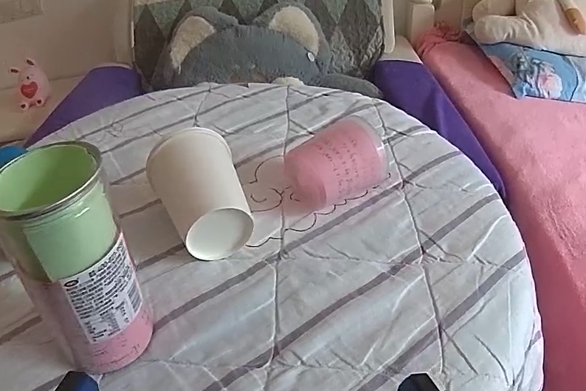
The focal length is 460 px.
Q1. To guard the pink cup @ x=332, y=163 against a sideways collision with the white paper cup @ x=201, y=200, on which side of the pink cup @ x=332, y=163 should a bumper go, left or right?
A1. left

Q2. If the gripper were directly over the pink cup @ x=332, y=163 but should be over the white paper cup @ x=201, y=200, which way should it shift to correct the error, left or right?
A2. left

